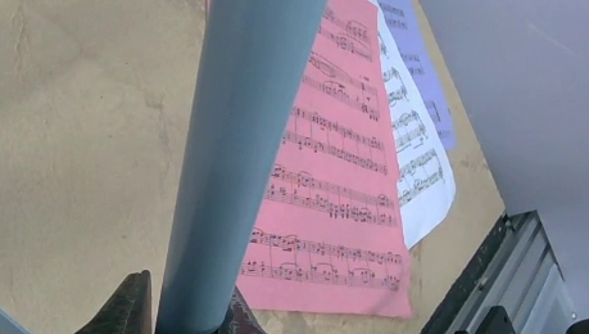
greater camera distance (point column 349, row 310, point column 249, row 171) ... Point column 349, row 310.
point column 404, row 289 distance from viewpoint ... 18.4 inches.
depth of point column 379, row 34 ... 21.8 inches.
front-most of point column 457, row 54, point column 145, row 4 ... Point column 145, row 4.
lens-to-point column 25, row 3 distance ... 10.9 inches.
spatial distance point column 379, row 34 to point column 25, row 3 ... 14.0 inches.
